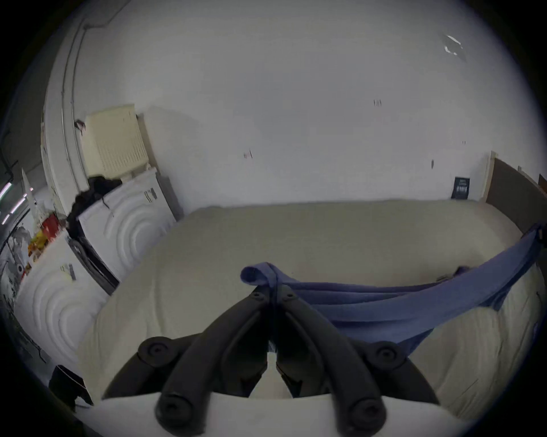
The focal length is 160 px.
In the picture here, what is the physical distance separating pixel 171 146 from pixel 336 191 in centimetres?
100.7

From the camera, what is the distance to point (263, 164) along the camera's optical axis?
776mm

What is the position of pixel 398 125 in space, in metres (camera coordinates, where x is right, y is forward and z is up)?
(0.566, 0.505, 0.428)

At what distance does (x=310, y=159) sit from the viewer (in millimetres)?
709

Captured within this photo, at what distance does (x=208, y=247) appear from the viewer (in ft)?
1.913

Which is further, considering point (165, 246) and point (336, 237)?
point (165, 246)

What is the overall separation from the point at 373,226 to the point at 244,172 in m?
0.656

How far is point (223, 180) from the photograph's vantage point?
0.873 m

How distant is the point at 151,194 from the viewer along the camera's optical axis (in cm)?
77.9

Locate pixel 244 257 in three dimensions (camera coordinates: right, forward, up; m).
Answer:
(-0.095, 0.505, -0.125)

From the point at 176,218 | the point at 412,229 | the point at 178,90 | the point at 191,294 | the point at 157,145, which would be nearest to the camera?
the point at 191,294

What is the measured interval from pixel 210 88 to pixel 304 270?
0.912 m

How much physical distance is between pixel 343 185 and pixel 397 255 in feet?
1.462

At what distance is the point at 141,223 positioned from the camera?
2.291 feet

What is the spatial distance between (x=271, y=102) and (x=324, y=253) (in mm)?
660

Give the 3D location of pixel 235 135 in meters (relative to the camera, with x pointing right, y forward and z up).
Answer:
(-0.191, 0.722, 0.415)

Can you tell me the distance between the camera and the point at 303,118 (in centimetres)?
61.4

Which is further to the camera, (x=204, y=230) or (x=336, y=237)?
(x=204, y=230)

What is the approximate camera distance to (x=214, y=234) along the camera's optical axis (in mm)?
660

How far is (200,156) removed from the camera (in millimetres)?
823

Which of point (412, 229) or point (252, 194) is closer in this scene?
point (412, 229)

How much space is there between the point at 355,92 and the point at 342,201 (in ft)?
1.739

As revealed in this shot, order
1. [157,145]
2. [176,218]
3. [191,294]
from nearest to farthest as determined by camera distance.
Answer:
1. [191,294]
2. [157,145]
3. [176,218]
